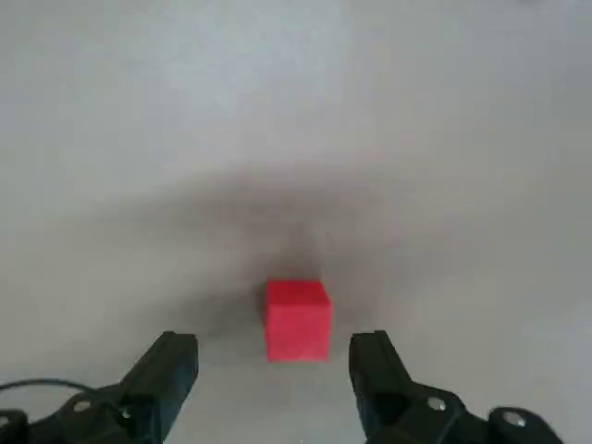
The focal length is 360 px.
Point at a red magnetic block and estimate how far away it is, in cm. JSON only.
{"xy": [296, 319], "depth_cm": 19.4}
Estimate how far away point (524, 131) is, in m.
0.22
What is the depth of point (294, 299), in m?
0.20
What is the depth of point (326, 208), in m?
0.22
